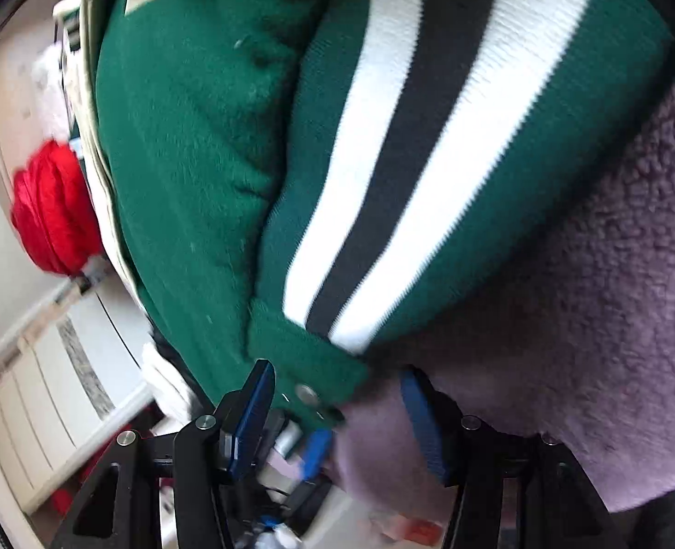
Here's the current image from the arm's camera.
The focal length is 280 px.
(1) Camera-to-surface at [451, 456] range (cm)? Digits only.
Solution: 6
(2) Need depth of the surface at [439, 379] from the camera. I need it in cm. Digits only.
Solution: 10
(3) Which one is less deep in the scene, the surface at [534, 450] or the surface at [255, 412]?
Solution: surface at [534, 450]
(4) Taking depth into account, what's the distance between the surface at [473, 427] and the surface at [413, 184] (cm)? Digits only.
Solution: 7
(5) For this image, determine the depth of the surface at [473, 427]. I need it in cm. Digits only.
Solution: 7
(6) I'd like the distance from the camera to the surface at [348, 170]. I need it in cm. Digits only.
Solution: 7
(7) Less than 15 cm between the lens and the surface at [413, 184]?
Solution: yes
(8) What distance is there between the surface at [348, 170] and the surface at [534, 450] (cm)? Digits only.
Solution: 10
